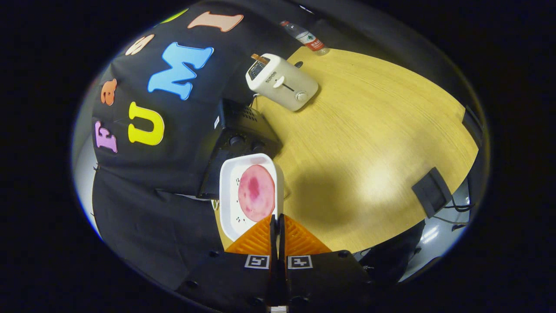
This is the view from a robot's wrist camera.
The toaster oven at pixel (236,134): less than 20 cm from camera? no
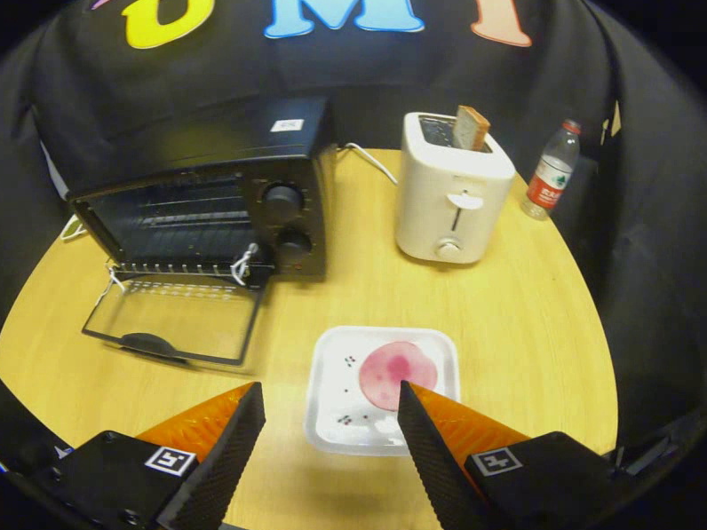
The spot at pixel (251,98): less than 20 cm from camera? no
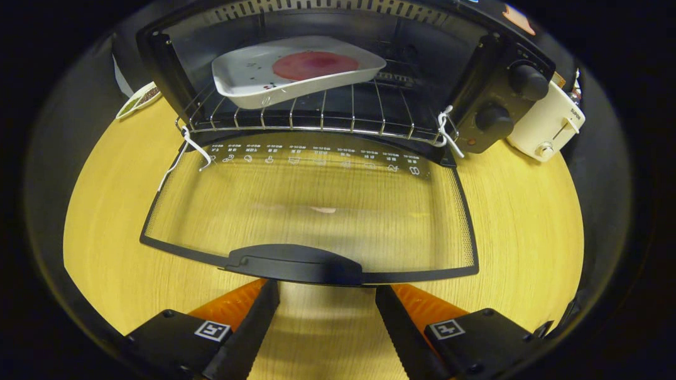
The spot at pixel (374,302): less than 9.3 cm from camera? no
